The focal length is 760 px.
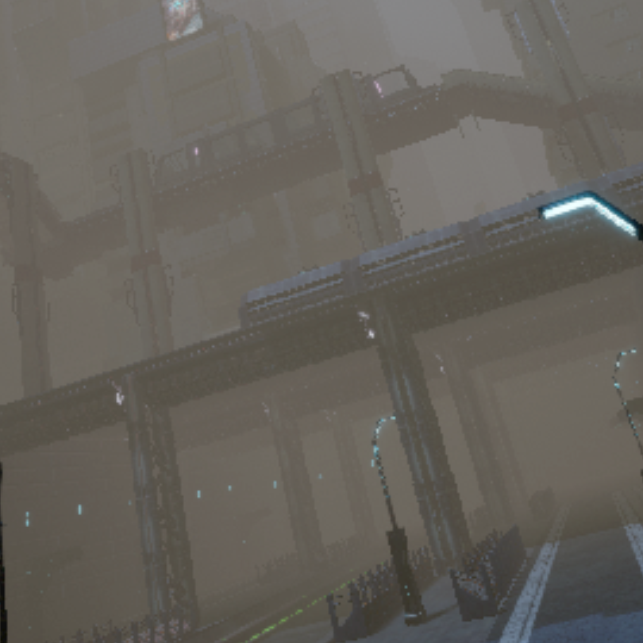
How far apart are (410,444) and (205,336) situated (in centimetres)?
3293

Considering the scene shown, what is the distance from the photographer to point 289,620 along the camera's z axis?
42.2 meters

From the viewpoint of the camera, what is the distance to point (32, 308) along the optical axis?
5003 centimetres

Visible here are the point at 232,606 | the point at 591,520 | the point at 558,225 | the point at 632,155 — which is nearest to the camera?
the point at 558,225

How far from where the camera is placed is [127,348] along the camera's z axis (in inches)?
2838

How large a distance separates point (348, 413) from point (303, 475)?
1296cm

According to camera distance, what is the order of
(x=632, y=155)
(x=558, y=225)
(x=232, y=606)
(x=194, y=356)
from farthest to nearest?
(x=632, y=155)
(x=232, y=606)
(x=194, y=356)
(x=558, y=225)

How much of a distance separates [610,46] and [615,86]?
16265 millimetres

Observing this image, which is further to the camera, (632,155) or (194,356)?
(632,155)

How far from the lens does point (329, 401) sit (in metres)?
58.0

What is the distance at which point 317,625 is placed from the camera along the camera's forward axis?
39.1 metres

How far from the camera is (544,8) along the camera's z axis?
46.5 m

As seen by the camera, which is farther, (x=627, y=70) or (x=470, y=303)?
(x=627, y=70)

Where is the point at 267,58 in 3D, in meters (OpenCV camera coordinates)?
(-5.34, -26.46, 72.22)

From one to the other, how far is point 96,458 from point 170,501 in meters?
18.9

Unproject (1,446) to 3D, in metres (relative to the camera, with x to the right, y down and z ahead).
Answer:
(-16.94, 6.06, 42.42)

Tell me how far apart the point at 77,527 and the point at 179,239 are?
23.1m

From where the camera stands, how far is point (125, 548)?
196 feet

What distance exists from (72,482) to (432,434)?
94.4ft

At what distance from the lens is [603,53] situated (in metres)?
59.6

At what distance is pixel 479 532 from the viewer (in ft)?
174

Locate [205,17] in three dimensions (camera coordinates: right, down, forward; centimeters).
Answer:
(-1175, -3096, 7250)

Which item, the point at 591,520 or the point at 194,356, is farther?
the point at 591,520
